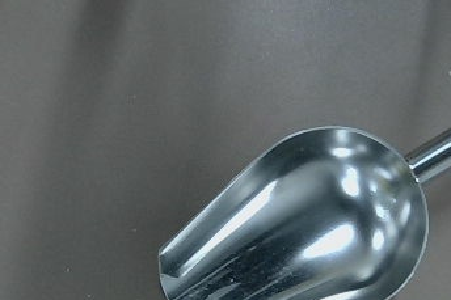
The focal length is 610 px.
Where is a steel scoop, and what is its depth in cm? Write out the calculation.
Pixel: (313, 235)
Opposite edges: (339, 127), (419, 260)
Size in the image = √((419 - 339)² + (260 - 127)²) = 155 px
Actual size ≈ 7.8 cm
Distance from the camera = focal length · actual size / size in the image = 610 · 7.8 / 155 = 30.7 cm
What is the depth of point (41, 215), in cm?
34.3
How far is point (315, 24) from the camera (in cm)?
35.1
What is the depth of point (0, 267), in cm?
34.1
